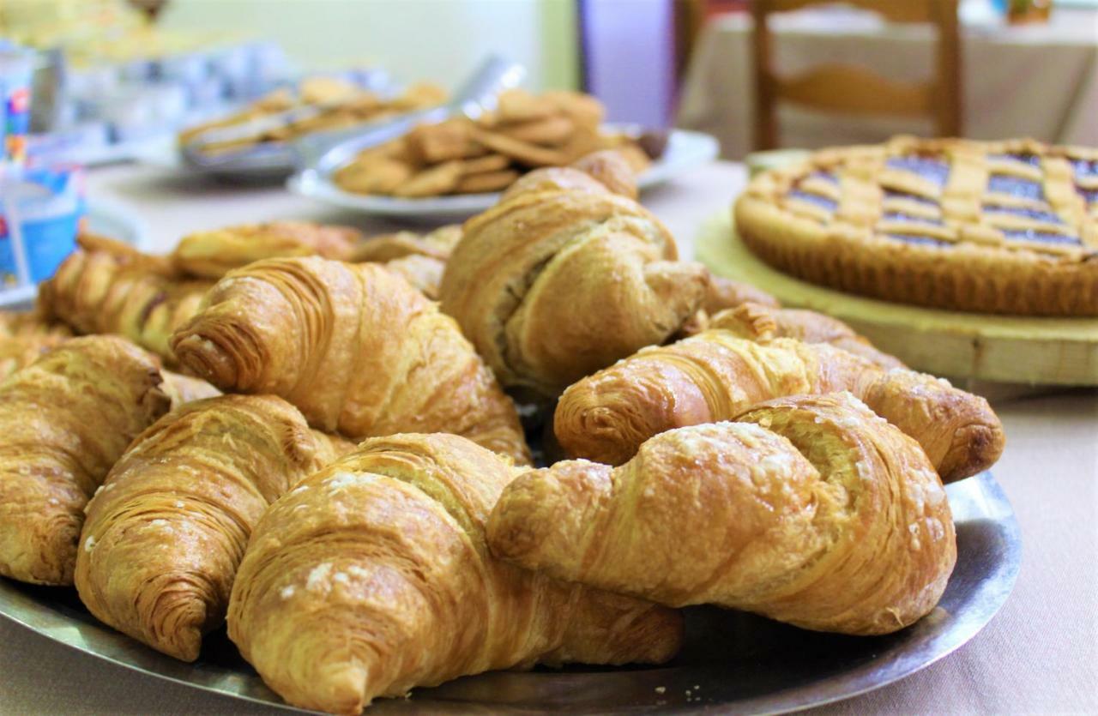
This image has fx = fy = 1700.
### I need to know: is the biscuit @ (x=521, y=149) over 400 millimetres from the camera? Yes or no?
yes

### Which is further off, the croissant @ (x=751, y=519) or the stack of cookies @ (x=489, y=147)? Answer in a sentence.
Comparing the croissant @ (x=751, y=519) with the stack of cookies @ (x=489, y=147), the object at greater depth is the stack of cookies.

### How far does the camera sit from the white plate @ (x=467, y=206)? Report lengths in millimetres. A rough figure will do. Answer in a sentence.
The camera sees the white plate @ (x=467, y=206) at a depth of 949 millimetres.

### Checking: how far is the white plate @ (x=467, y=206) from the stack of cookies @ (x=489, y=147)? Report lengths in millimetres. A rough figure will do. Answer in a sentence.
Measured in 3D, the distance from the white plate @ (x=467, y=206) to the stack of cookies @ (x=489, y=147) is 57 millimetres.

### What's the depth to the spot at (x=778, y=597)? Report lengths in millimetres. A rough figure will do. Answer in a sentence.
The camera sees the spot at (x=778, y=597) at a depth of 574 millimetres.

